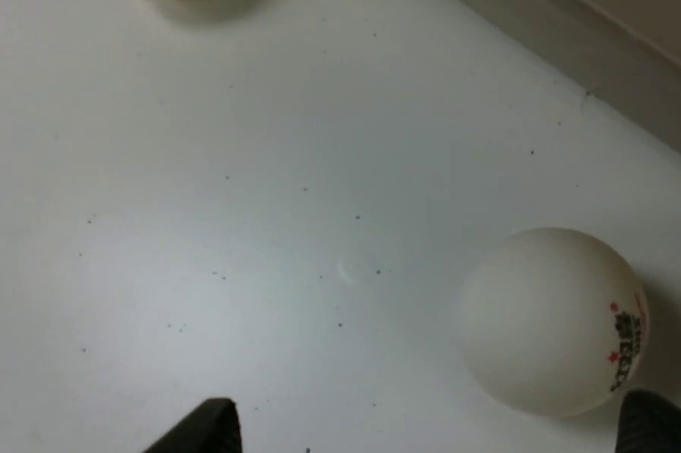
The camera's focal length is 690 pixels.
(1) Give your best guess for how wide the table tennis ball is. Use a full sentence.
Solution: Measured across, the table tennis ball comes to 4.0 centimeters.
(2) Depth estimate for the table tennis ball, please. Use a full sentence.
Solution: In camera coordinates, the table tennis ball has a depth of 13.7 centimeters.
